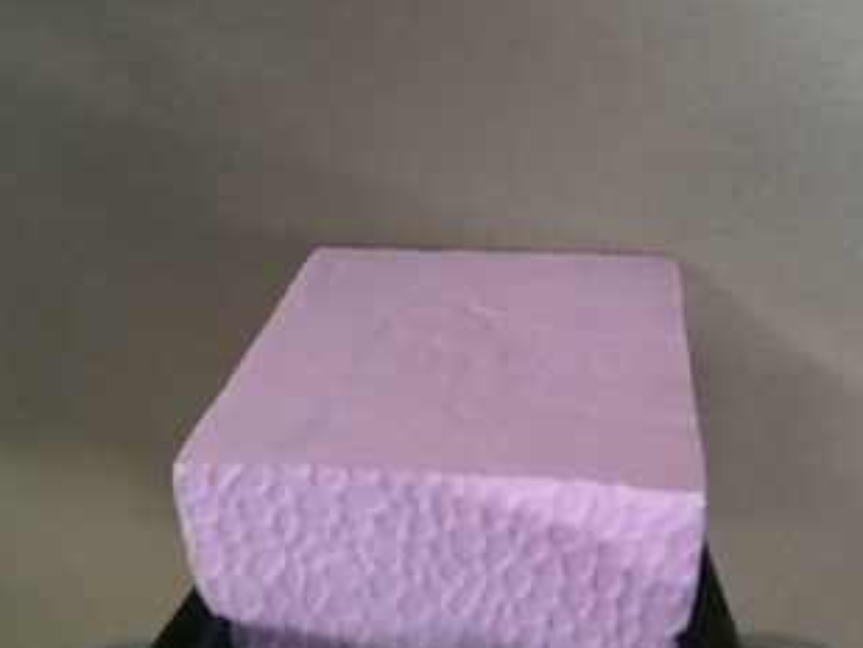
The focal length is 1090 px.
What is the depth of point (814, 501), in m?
0.186
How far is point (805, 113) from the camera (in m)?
0.163
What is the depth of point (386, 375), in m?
0.139
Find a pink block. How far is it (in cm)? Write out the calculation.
Position in the image: (439, 481)
Opposite edges: (188, 547), (699, 547)
Size in pixels = 699 - 188 = 511 px
Real size: about 5.8 cm
Distance from the camera = focal length * real size / size in pixels = 1090 * 5.8 / 511 = 12.4 cm
